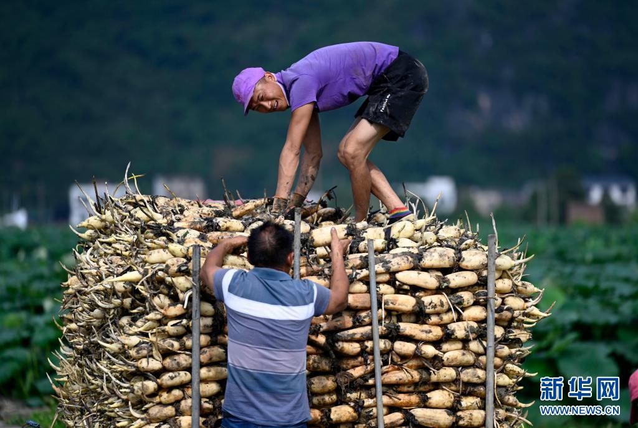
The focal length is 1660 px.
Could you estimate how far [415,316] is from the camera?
10.4 metres

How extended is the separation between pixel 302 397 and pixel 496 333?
2105mm

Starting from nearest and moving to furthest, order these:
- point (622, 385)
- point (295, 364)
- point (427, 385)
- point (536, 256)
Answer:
point (295, 364), point (427, 385), point (622, 385), point (536, 256)

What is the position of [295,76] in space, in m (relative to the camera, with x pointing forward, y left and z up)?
(11.36, 0.16, 0.94)

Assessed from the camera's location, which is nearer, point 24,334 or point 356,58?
point 356,58

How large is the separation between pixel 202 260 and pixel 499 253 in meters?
2.02

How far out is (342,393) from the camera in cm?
1004

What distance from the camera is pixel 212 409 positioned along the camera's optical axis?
9.70m

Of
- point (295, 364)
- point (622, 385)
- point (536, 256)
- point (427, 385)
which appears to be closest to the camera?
point (295, 364)

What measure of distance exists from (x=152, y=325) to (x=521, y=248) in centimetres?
4215

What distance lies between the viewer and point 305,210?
11414mm

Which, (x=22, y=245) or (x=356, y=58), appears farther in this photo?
(x=22, y=245)

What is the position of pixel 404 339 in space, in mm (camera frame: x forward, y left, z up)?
(10312, -528, -781)

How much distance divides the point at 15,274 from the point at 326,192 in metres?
16.9

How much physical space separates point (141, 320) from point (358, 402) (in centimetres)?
141

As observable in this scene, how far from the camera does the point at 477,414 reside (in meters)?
10.4

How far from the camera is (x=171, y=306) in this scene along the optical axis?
9727 mm

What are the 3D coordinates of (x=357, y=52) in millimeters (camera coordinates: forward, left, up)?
(11766, -271, 1142)

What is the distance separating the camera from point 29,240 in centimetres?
4725

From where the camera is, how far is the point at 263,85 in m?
11.2

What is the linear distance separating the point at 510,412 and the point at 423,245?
1230 mm

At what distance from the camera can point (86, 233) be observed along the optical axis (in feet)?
39.1

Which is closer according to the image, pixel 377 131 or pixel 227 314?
pixel 227 314
